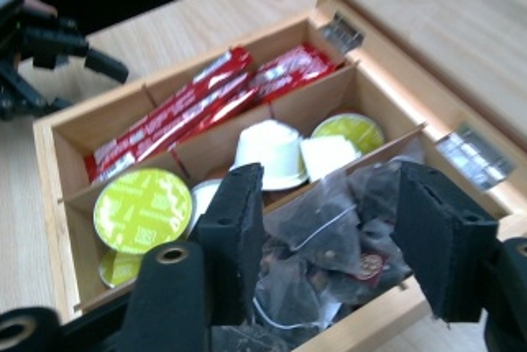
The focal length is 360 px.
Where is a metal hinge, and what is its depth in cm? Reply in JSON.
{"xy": [468, 152], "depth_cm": 19.9}
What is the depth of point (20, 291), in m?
0.256
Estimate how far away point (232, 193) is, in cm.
8.8
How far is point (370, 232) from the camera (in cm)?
19.9
